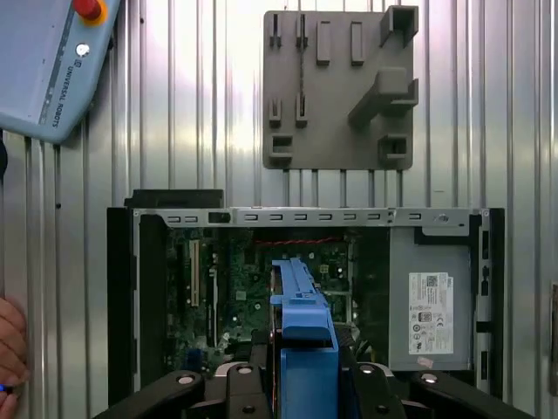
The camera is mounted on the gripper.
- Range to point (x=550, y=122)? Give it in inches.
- about 19.1 in
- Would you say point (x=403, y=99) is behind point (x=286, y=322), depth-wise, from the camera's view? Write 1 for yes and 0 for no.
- 1
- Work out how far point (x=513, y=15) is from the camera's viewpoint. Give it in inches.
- about 19.1 in
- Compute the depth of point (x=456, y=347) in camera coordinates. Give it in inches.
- about 12.9 in
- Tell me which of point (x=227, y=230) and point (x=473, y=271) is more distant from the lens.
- point (x=227, y=230)
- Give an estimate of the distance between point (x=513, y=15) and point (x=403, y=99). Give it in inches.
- about 8.9 in
